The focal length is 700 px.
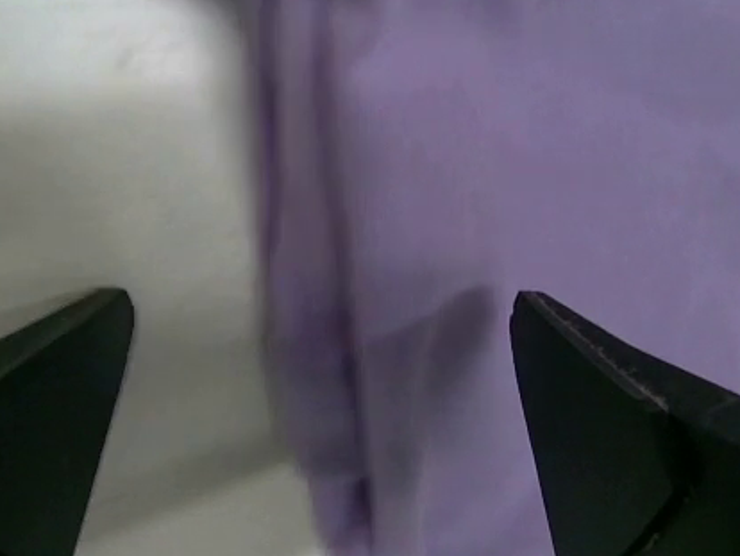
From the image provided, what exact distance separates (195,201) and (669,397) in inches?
3.94

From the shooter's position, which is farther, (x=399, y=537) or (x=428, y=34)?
(x=399, y=537)

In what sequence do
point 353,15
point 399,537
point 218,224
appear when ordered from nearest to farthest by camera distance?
point 353,15
point 218,224
point 399,537

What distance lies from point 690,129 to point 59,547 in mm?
191

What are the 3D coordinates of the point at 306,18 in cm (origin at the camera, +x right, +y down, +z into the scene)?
(-1.2, -5.0, 13.2)

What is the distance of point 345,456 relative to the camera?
0.181m

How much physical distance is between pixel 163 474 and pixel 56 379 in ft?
0.197

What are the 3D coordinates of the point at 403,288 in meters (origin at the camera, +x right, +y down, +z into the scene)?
(0.007, 0.002, 0.159)

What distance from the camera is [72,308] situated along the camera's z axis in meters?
0.129

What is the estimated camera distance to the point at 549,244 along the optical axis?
186mm

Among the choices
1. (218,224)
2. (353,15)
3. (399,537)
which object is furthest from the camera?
(399,537)

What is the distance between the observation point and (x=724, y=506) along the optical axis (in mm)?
69

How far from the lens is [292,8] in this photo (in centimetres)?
13.1

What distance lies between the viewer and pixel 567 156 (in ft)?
0.592

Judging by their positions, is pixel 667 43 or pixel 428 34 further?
pixel 667 43

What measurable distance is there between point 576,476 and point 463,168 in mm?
73

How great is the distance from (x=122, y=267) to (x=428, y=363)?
7.5 cm

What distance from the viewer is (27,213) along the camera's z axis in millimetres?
133

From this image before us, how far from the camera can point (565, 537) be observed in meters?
0.119

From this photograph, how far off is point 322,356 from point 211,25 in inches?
3.06

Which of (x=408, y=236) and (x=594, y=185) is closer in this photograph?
(x=408, y=236)

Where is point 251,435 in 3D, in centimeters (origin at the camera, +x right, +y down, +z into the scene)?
(-2.9, 3.8, 17.4)

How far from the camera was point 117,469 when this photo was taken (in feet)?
0.524
